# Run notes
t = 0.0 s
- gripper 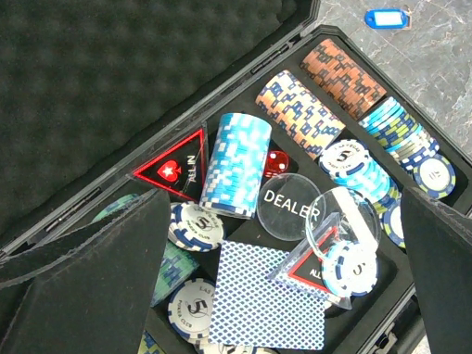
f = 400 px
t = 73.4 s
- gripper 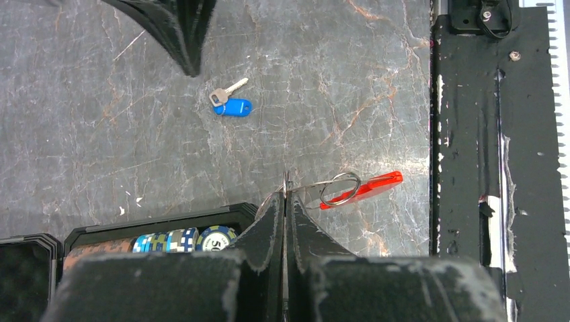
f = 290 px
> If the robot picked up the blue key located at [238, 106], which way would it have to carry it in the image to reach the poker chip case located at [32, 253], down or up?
down
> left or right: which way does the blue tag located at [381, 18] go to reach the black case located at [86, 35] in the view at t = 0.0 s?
left
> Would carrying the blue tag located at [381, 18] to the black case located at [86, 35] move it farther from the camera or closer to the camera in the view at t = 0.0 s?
closer
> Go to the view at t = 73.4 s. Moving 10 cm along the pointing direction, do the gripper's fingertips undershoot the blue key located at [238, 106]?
yes
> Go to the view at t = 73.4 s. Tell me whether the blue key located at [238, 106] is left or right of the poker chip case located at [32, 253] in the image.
right
